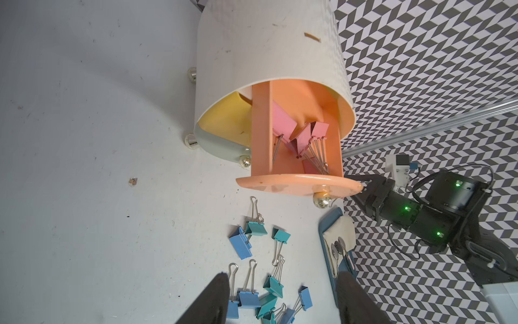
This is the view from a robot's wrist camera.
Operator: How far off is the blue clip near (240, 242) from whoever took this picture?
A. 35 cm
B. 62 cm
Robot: A
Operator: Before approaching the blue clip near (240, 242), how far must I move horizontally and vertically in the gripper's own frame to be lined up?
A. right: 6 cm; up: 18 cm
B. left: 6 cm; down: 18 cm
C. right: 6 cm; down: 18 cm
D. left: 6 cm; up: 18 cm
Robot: B
